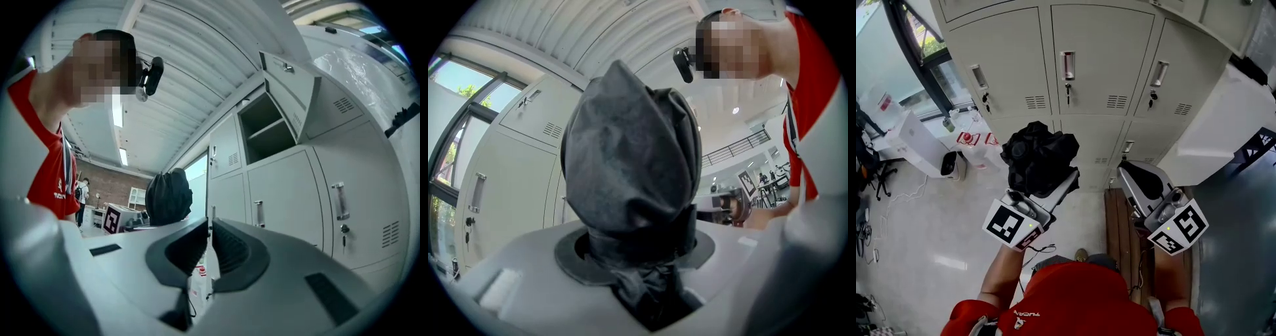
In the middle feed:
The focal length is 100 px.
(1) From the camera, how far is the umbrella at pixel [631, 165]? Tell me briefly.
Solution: Maybe 2.4 inches.
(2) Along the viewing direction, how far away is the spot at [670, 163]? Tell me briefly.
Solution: Roughly 2.4 inches.
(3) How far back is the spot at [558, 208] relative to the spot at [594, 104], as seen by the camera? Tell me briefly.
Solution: By about 7.8 inches.
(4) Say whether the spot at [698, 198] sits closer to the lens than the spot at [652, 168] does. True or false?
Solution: false
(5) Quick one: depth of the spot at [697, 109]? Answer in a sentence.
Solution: It's 137.0 inches away.
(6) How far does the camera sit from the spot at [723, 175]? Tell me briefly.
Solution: Approximately 188.3 inches.
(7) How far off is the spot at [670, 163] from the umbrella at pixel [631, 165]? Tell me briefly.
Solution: 1.0 inches or so.
